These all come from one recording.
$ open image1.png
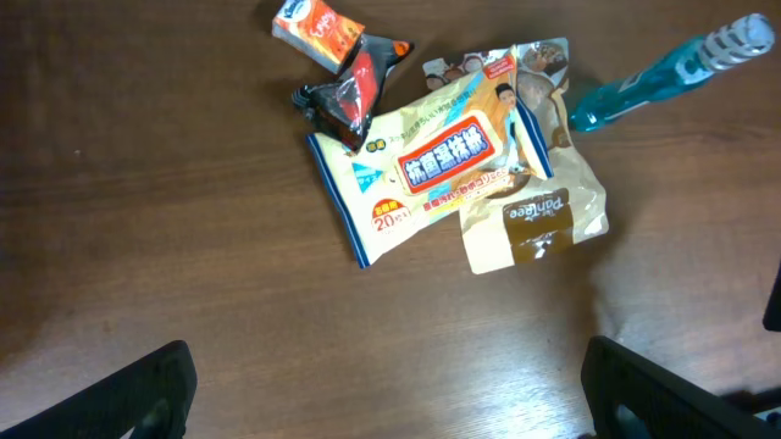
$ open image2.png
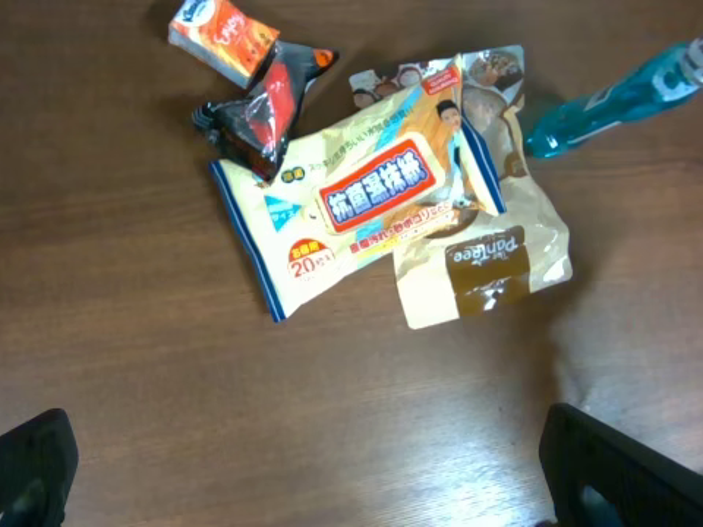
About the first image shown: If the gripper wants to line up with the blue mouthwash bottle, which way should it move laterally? right
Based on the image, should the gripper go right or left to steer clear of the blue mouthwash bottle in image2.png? left
